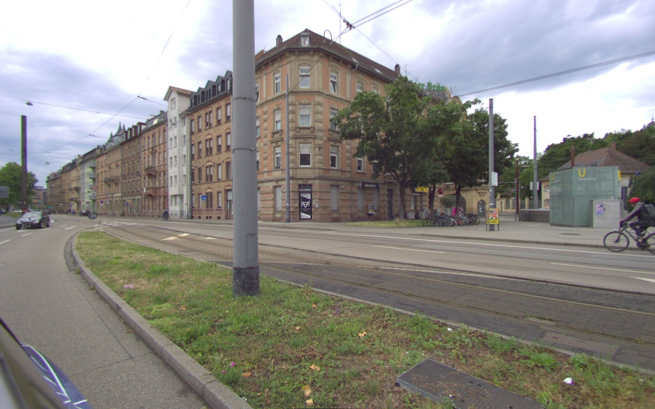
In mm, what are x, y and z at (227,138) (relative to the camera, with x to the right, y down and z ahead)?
(-11122, -7345, 39832)

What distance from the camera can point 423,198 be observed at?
4372 cm

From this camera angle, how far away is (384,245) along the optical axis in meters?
14.0

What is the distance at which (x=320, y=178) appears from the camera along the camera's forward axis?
30.7 metres

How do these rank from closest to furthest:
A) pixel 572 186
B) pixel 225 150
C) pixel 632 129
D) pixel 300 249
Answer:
1. pixel 300 249
2. pixel 572 186
3. pixel 225 150
4. pixel 632 129

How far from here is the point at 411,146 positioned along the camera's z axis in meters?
27.2

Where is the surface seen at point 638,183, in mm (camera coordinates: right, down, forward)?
(49476, -2950, 53327)

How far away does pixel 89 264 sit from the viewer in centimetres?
844

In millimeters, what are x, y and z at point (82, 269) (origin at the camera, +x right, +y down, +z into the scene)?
(-5550, 1482, 7857)

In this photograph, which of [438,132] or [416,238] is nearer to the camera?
[416,238]

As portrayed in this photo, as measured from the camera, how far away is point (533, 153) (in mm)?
43503

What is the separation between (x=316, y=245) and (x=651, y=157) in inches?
3590

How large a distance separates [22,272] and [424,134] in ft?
77.8

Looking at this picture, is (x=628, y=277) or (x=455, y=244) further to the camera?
(x=455, y=244)

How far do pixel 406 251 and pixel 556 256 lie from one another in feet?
14.5

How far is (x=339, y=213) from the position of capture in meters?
32.8

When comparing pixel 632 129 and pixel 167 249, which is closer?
pixel 167 249

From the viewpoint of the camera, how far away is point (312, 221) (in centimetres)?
3064

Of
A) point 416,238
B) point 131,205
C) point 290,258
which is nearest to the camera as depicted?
point 290,258

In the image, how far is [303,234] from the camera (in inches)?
812

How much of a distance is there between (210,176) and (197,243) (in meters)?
29.3

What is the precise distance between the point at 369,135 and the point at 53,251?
19650 millimetres

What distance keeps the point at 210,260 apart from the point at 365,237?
10.2 meters
